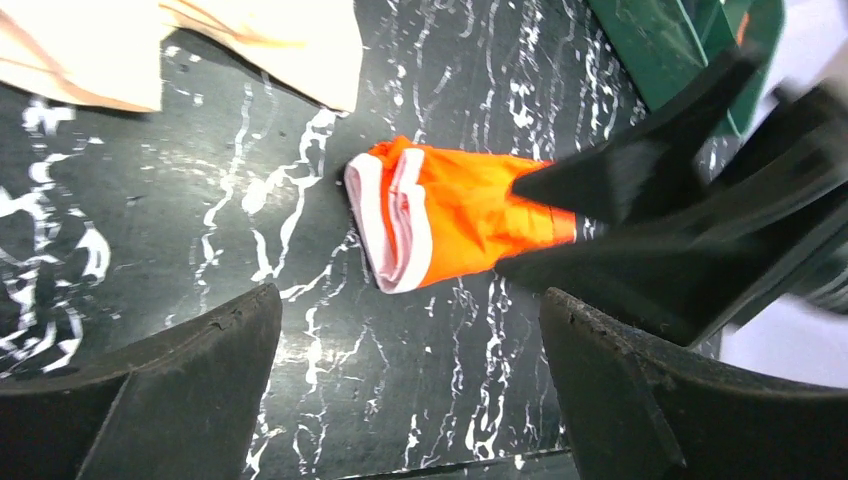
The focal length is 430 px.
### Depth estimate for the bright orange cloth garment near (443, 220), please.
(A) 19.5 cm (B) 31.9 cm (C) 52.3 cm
B

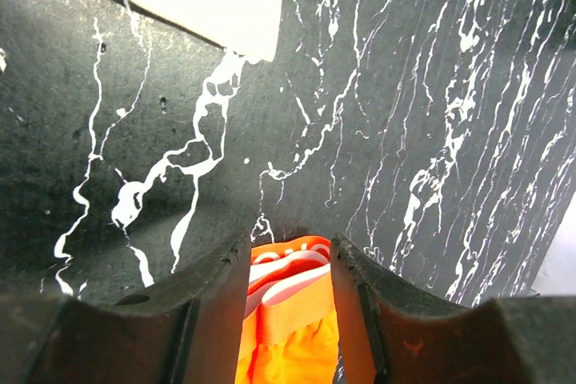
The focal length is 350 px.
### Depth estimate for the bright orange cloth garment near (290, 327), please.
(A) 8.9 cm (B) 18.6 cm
B

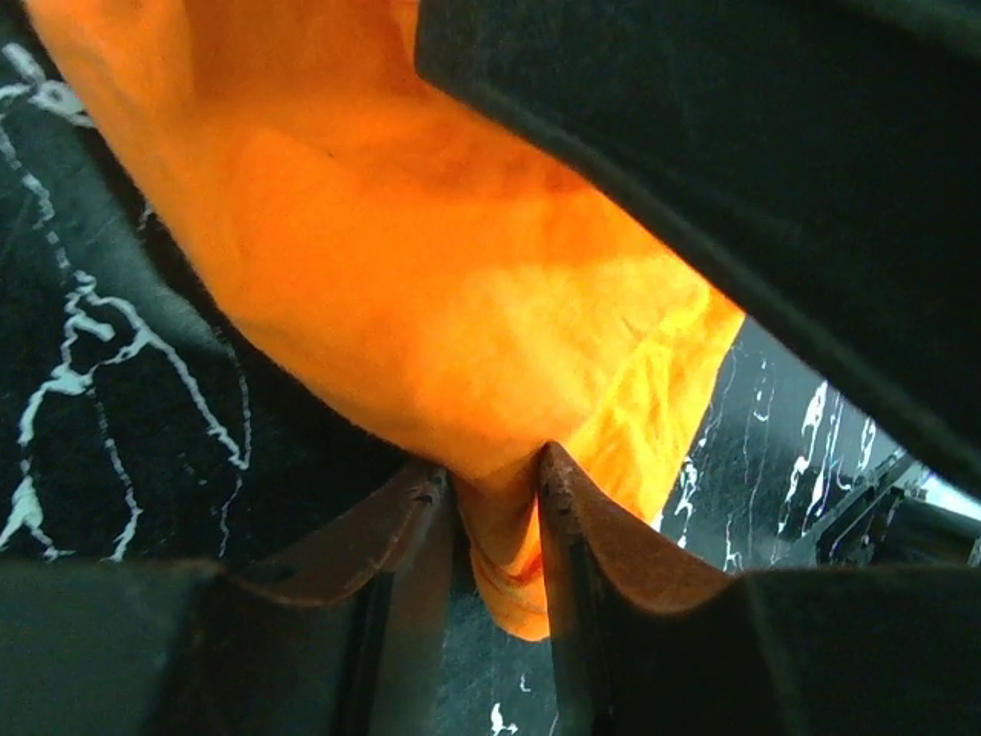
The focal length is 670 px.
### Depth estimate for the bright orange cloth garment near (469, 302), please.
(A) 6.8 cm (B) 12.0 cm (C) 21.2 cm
B

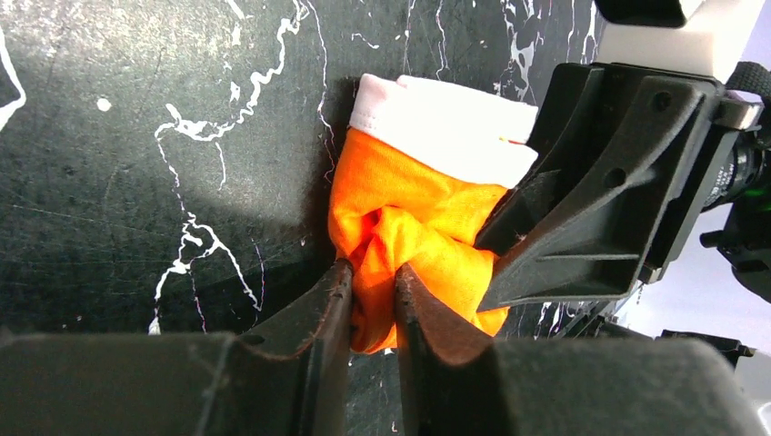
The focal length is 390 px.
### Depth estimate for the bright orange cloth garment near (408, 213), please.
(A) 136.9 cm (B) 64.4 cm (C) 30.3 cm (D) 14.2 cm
D

